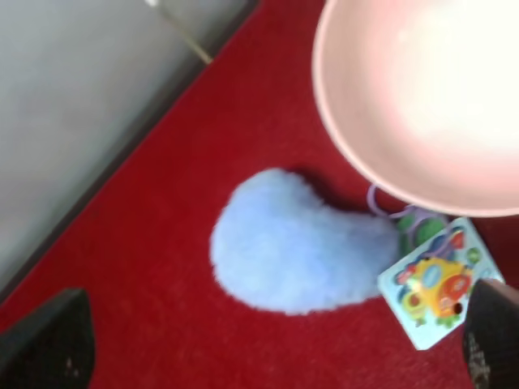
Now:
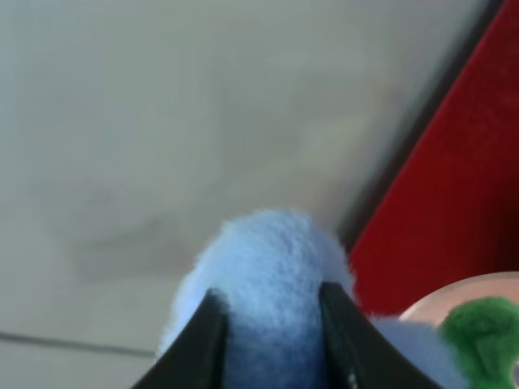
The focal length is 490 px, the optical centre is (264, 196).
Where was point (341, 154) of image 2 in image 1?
out of view
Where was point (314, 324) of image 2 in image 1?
moved
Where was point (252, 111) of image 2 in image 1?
out of view
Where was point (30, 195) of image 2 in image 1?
out of view
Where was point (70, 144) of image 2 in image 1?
out of view
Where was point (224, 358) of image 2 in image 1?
on the gripper
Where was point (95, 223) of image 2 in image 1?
out of view
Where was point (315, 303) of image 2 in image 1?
moved
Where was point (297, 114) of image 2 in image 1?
out of view
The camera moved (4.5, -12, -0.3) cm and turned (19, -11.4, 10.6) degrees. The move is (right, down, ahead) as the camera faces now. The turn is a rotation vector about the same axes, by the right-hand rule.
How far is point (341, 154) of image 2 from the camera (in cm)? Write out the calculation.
In image 1: out of view, so can't triangulate
Depth by eye ≈ 38.6 cm
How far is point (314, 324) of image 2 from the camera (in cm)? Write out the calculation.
In image 1: it moved, so can't triangulate
Depth by eye ≈ 10.7 cm
